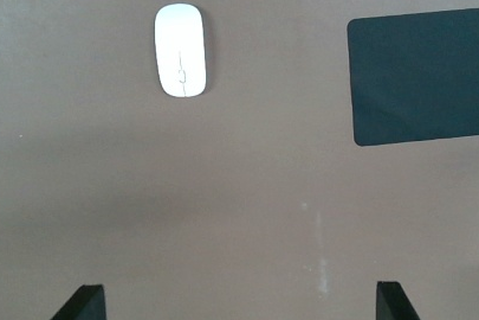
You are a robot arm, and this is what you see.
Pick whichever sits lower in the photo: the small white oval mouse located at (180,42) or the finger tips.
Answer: The finger tips are lower in the photo.
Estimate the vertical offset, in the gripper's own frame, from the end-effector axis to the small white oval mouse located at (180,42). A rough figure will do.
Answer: The up/down move of the end effector in its own frame that lines it up with the small white oval mouse located at (180,42) is 12 centimeters up.
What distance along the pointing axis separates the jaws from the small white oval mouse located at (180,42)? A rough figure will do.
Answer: Roughly 41 centimeters.
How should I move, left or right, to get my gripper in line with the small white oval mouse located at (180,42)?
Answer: It's left for the small white oval mouse located at (180,42).
